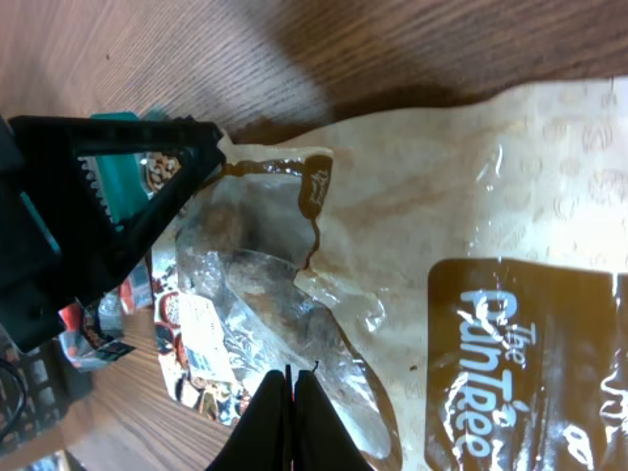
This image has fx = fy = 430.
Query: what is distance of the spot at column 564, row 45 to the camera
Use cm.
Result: 10.6 centimetres
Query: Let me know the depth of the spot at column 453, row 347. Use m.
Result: 0.126 metres
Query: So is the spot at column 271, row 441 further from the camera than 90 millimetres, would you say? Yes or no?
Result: no
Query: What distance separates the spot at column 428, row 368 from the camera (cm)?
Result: 13.1 centimetres
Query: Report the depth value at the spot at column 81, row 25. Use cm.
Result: 29.6 centimetres
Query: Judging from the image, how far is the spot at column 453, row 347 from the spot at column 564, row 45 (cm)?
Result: 8.4 centimetres
